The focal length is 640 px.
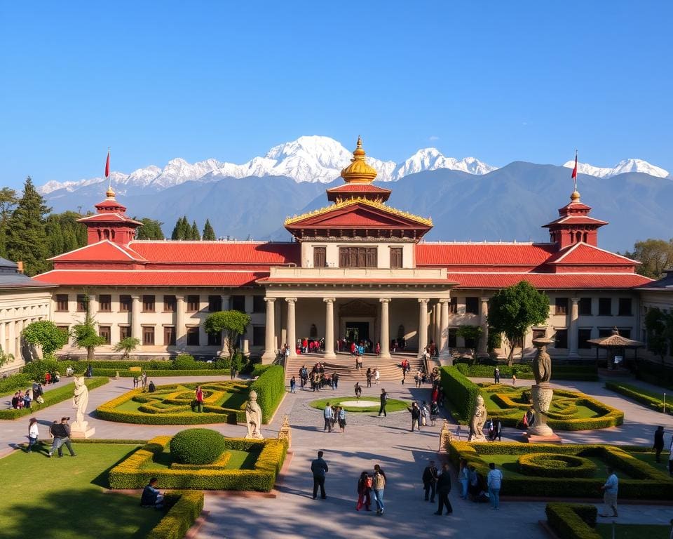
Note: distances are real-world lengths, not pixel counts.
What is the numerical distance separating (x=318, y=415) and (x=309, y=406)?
2.93 m

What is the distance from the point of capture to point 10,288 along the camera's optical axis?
53.9 metres

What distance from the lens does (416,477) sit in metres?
27.8

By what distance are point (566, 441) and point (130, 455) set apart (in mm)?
22083

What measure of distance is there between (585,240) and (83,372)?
55.7 metres

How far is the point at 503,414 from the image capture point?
39.2 m

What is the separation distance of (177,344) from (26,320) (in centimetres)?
1395

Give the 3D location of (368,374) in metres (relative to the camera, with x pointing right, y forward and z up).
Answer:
(2.55, 51.19, -8.36)

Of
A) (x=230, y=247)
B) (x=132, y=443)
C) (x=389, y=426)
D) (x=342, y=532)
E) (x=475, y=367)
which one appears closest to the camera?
(x=342, y=532)

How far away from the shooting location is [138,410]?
133 ft

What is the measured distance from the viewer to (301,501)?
963 inches

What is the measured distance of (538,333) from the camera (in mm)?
63906

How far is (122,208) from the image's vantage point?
7938cm

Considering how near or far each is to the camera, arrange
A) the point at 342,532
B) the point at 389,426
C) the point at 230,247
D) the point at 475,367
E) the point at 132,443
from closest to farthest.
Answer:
the point at 342,532 → the point at 132,443 → the point at 389,426 → the point at 475,367 → the point at 230,247

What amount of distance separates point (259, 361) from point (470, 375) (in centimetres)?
1966

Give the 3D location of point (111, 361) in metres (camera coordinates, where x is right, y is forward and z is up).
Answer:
(-21.21, 60.56, -8.64)

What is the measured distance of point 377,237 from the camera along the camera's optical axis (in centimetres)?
6444

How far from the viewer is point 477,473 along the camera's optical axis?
2525 centimetres

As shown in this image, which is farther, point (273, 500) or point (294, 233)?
point (294, 233)

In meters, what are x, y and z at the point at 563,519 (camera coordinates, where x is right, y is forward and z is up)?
(7.32, 20.70, -8.07)

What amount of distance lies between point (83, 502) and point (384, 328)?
37.8 m

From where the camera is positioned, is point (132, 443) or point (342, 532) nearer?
point (342, 532)
